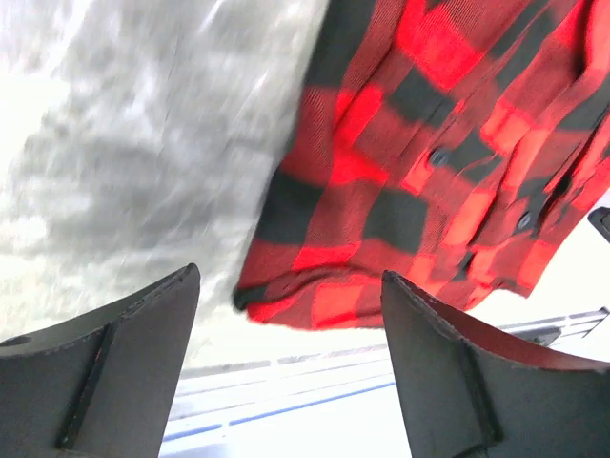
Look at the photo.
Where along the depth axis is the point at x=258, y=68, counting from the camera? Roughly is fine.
5 inches
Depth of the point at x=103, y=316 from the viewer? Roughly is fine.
4 inches
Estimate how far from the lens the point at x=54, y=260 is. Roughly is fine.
6 inches
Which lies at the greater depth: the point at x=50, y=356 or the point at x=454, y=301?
The point at x=454, y=301
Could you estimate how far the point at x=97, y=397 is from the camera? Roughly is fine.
3 inches
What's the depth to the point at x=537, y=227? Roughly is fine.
11 inches
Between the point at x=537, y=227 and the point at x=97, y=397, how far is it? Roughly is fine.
12 inches
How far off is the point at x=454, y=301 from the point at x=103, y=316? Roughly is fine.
11 inches
